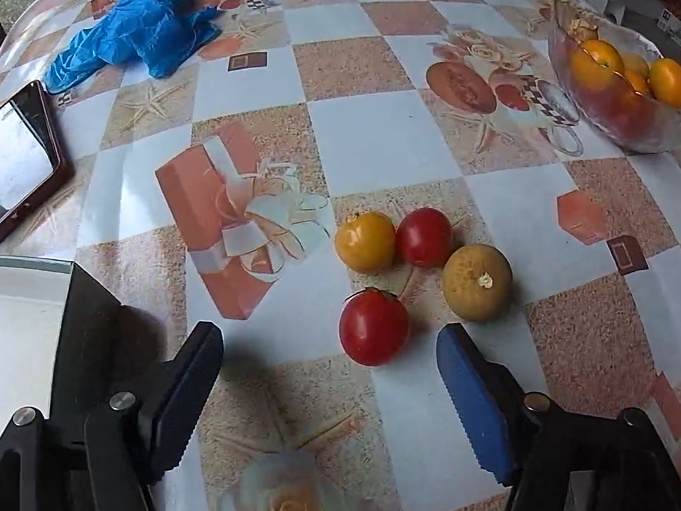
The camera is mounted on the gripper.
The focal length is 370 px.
If the goal is to get the dull greenish-brown fruit @ (477, 281) nearer the photo's vertical midline, should I tap its right or left side?
Answer:
right
In the camera image, which way does the gripper travel when it goes straight from the glossy red tomato @ (373, 328) over to the dull greenish-brown fruit @ (477, 281): left or right?
Answer:
right
